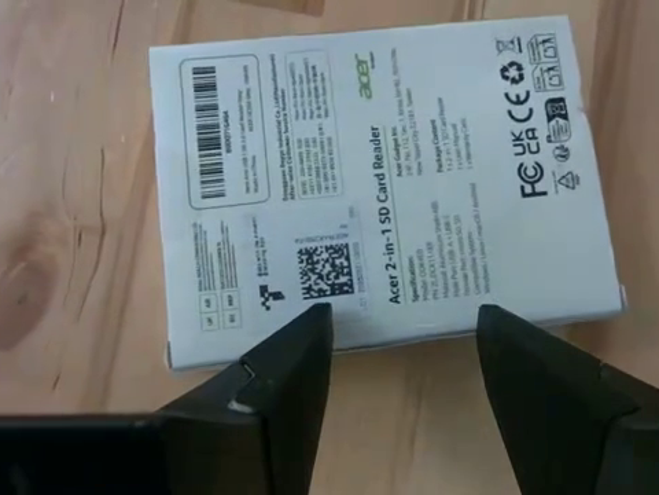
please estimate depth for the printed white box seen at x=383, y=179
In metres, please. 0.107 m
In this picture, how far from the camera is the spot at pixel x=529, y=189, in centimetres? 10.7 cm
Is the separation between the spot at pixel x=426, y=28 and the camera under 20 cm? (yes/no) yes
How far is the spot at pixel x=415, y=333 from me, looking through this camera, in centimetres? 10.3 cm
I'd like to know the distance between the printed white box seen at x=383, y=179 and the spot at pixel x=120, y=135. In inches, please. 3.1 in
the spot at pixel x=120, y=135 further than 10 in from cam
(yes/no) no
